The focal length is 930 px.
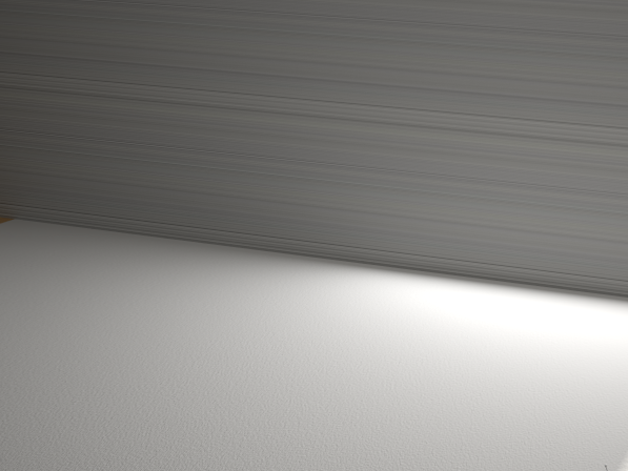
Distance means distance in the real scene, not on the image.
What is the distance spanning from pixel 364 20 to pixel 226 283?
173cm

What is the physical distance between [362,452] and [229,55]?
3179 mm

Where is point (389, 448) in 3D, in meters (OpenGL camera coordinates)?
(0.26, -0.72, -3.17)

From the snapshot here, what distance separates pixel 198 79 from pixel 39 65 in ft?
3.56

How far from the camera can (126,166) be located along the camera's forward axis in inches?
234

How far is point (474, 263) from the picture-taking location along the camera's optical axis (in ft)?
18.1

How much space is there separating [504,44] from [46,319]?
2.88 meters

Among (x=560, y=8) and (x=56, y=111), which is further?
(x=56, y=111)

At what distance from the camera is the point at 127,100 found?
5862 mm

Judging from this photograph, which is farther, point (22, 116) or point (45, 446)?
point (22, 116)

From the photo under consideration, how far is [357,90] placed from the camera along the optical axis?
18.0 feet

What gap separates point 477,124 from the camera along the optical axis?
211 inches

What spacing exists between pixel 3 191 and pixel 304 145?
6.90ft

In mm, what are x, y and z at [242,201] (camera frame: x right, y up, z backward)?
(-445, 214, -5799)

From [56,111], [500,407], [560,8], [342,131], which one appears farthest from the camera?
[56,111]

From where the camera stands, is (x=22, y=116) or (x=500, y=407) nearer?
(x=500, y=407)

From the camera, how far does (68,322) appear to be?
423 cm

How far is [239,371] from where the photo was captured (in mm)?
3772

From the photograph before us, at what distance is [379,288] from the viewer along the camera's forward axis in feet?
16.9

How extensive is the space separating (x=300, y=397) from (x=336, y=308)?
3.97 feet

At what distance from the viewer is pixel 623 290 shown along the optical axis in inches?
210

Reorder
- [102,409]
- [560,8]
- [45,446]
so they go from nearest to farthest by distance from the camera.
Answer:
[45,446] → [102,409] → [560,8]

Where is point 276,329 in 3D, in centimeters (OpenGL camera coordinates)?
(-18, -44, -433)
